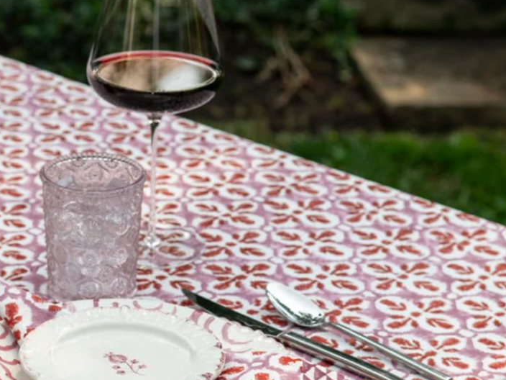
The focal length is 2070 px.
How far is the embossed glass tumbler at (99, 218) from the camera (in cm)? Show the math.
Edge pixels: (93, 153), (93, 299)
Actual span ≈ 11.8 cm
Span in pixels = 299 − 153 = 146 px
Depth = focal length × actual span / span in pixels = 2070 × 11.8 / 146 = 167.3 cm
